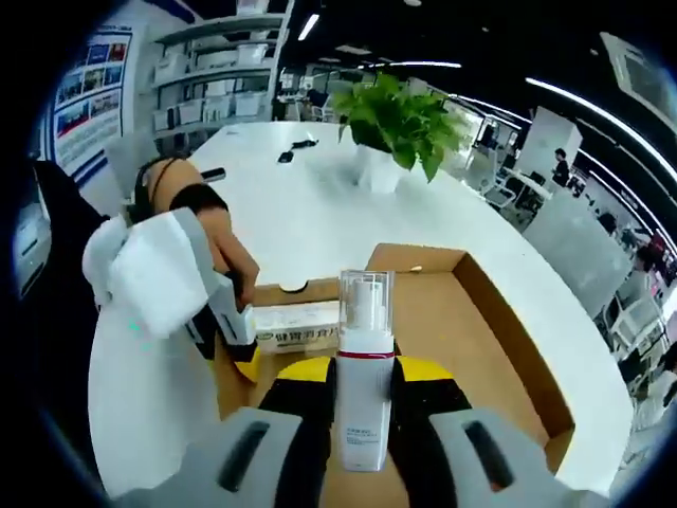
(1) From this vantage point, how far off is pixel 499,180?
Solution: I'd estimate 2.217 m.
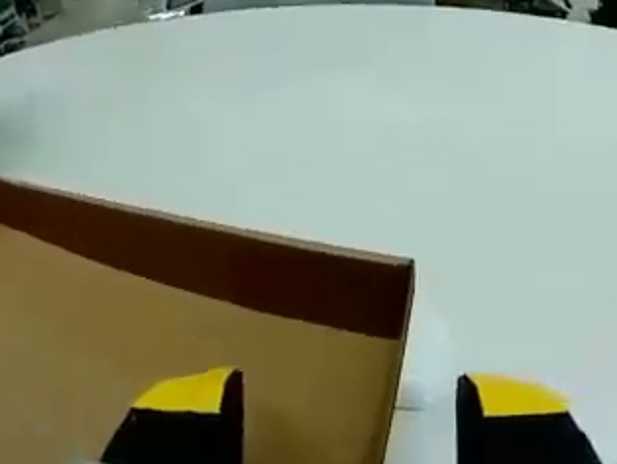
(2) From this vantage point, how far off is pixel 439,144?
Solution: I'd estimate 0.342 m.
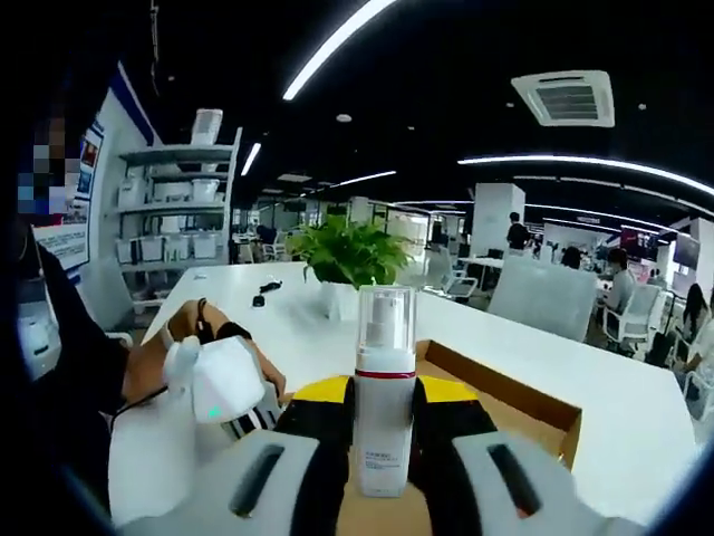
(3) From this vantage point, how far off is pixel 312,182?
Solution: I'd estimate 5.012 m.
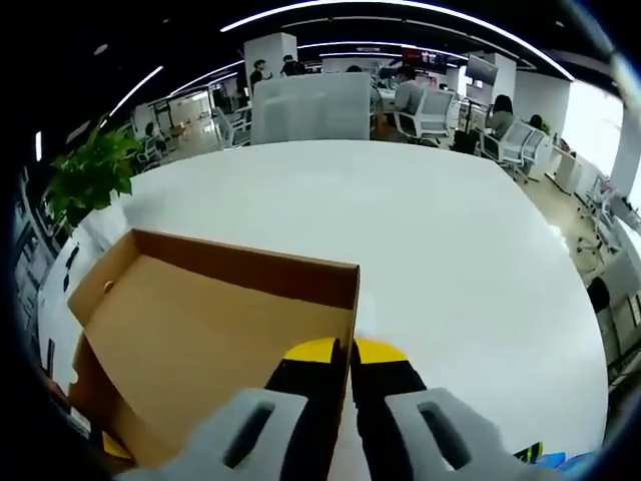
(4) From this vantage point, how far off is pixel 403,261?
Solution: I'd estimate 0.269 m.
